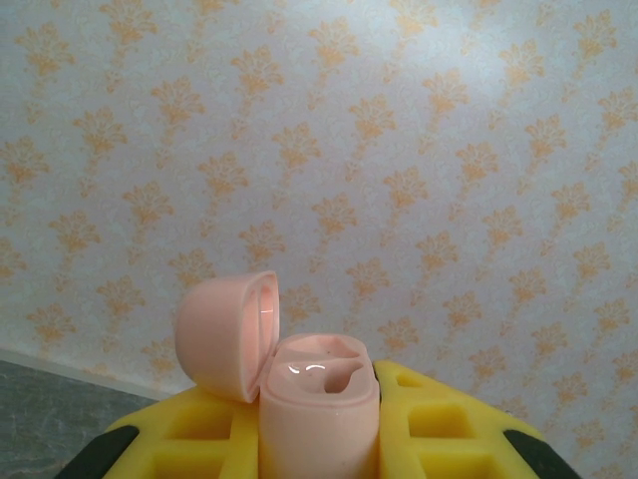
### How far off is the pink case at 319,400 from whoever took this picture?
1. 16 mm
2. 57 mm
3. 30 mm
2

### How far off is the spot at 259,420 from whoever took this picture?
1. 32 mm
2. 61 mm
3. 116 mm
2

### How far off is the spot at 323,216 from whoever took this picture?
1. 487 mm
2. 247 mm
1

